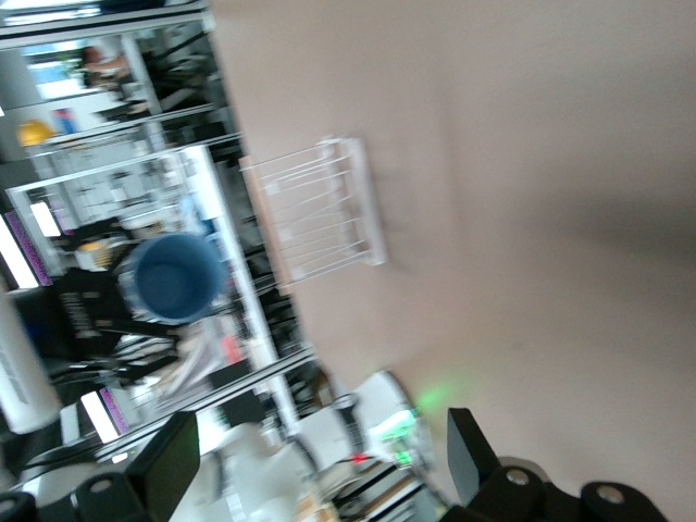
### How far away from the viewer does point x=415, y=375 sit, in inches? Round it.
34in

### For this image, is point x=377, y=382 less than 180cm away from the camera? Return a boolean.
true

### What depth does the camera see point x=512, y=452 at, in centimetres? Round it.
64cm

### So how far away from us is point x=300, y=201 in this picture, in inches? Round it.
38in

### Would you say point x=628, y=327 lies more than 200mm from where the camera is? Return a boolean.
true

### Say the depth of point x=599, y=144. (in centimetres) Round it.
35cm

